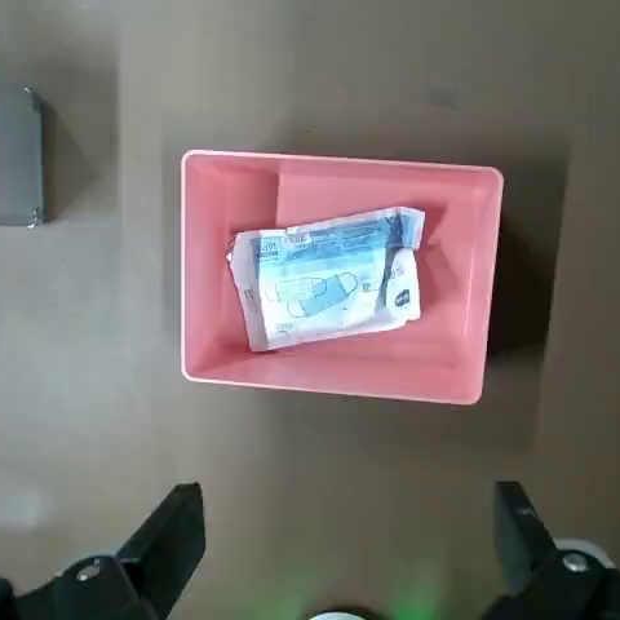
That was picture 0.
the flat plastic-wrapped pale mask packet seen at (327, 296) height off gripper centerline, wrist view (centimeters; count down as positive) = -2.3
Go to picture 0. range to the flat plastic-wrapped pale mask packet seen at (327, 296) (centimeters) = 58.8
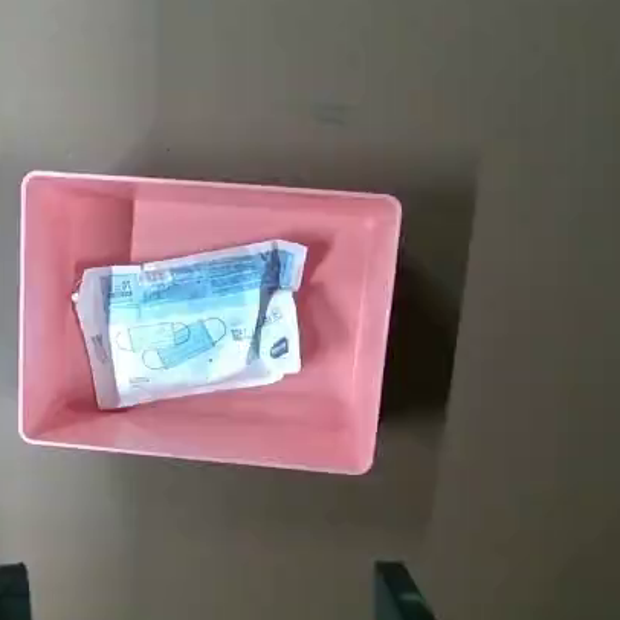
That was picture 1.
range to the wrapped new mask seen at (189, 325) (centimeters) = 58.4
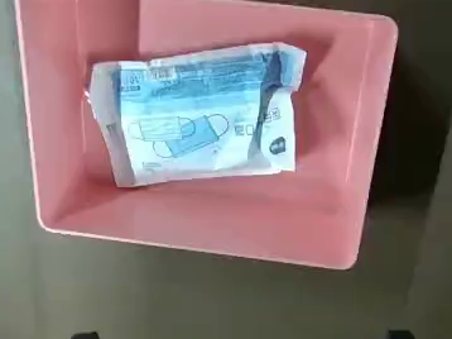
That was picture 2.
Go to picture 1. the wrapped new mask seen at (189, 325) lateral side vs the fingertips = left
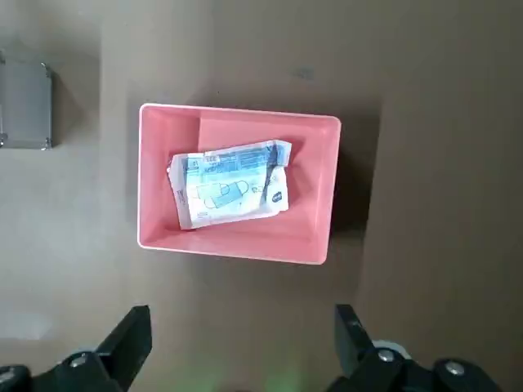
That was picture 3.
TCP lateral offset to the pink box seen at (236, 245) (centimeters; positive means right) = -3.9
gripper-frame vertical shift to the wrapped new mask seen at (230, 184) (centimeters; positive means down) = -2.7
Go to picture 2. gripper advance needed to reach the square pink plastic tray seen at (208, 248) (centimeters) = 32.3
